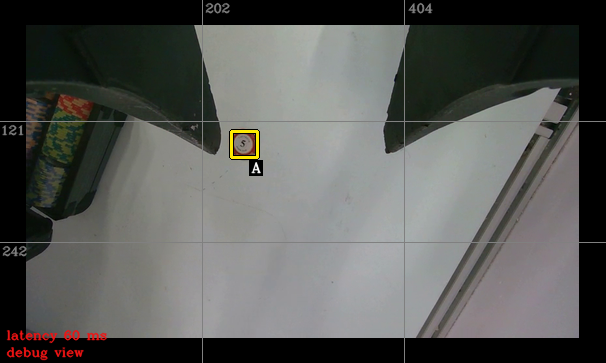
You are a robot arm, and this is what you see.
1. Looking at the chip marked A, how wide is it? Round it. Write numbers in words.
Four centimetres.
